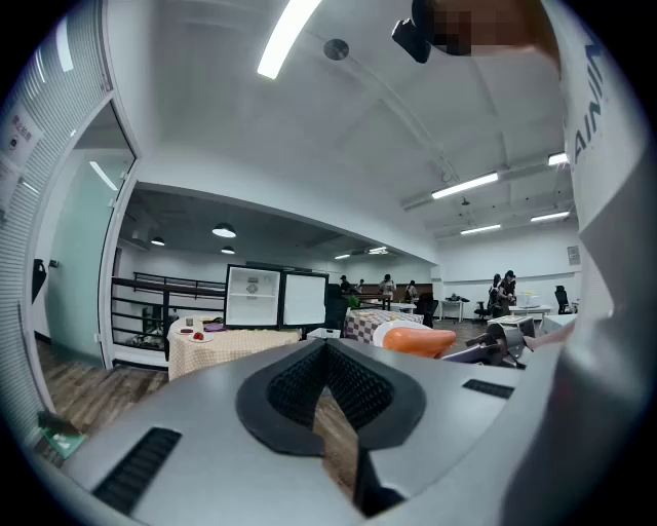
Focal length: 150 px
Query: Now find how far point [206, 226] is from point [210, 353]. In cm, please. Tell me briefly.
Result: The vector from point [210, 353] to point [206, 226] has a length of 520.4 centimetres.
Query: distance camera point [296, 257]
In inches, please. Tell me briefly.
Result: The z-distance from the camera to point [296, 257] is 216.7 inches.
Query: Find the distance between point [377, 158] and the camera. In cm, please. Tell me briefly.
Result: Point [377, 158] is at a depth of 244.8 centimetres.
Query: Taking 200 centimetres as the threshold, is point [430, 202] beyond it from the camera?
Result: yes
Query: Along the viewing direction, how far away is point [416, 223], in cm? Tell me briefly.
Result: The range from the camera to point [416, 223] is 399.8 centimetres.
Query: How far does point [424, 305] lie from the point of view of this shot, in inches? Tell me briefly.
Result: The distance between the lens and point [424, 305] is 99.6 inches.
